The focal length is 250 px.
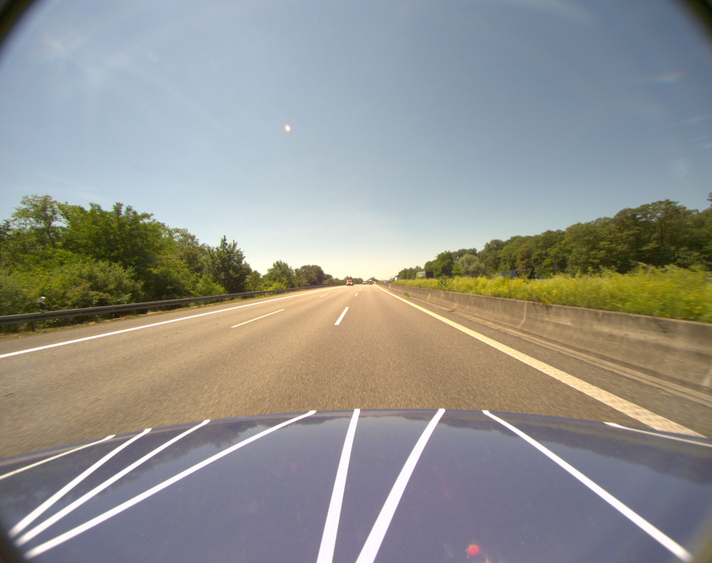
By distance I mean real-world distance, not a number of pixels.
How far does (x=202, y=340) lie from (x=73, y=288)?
1043 centimetres

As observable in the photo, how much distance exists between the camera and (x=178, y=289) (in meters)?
20.8

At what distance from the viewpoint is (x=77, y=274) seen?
43.5 ft

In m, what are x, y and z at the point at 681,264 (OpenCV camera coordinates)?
(82.91, -5.09, 63.88)

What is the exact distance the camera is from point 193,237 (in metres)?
55.4

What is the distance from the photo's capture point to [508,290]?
9694mm

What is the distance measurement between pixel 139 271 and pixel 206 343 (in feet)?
53.2

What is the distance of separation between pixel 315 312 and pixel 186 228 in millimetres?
56347

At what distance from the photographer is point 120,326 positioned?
1087 cm

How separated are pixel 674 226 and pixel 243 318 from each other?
109 m

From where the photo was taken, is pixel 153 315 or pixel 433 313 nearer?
pixel 433 313

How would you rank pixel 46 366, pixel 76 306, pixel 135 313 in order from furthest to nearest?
pixel 135 313 > pixel 76 306 > pixel 46 366

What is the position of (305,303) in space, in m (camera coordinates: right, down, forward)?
(-4.10, 1.49, 19.74)

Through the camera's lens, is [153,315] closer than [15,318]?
No

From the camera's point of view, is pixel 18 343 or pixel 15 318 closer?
pixel 18 343

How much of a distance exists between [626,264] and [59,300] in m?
103

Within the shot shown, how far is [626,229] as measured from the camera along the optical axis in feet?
231

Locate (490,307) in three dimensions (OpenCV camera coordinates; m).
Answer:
(4.64, 0.82, 8.74)

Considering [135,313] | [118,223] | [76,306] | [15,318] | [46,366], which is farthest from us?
[118,223]

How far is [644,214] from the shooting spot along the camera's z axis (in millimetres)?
67898

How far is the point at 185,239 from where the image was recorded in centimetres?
5486

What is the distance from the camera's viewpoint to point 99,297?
41.4 ft

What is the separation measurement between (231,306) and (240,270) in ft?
55.1
